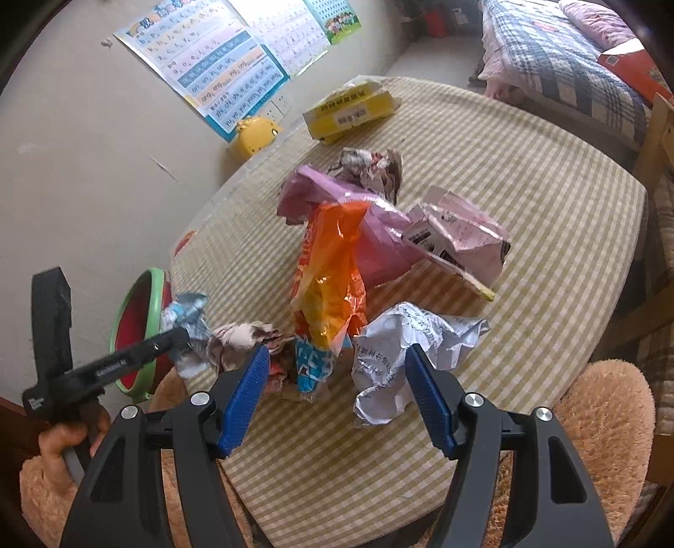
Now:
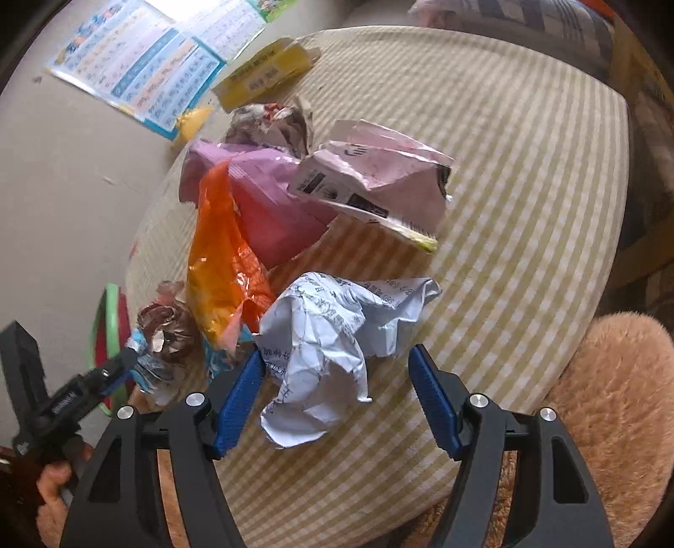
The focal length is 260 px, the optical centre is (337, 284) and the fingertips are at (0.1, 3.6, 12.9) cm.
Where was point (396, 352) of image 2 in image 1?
[456, 367]
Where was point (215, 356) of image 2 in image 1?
[314, 355]
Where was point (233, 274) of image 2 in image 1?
[346, 292]
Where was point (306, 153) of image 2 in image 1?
[395, 201]
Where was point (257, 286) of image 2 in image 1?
[361, 305]
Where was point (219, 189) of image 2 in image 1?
[353, 225]
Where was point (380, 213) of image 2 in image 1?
[460, 268]
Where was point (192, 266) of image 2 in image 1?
[320, 280]
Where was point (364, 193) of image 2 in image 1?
[451, 251]
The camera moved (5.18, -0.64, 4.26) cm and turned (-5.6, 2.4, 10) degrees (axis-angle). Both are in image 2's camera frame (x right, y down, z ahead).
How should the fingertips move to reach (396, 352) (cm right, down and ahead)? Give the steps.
Match in image 1: (456, 367)
Lens distortion: too large to triangulate
Estimated depth ≈ 12.7 cm
Right of the camera ≈ 3.0 cm
Down from the camera ≈ 3.5 cm
Offset = (right, down, depth) - fingertips = (3.0, 3.5, 12.7) - (0.1, 3.6, 12.9) = (2.9, -0.1, -0.2) cm
Would the fingertips close on that exact spot? maybe
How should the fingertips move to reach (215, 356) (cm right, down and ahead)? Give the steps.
Match in image 1: (314, 355)
Lens distortion: too large to triangulate
Estimated depth ≈ 12.6 cm
Right of the camera ≈ -6.7 cm
Down from the camera ≈ 3.9 cm
Offset = (right, down, depth) - fingertips = (-6.7, 3.9, 12.6) - (0.1, 3.6, 12.9) = (-6.8, 0.3, -0.3) cm
Would the fingertips close on that exact spot? no
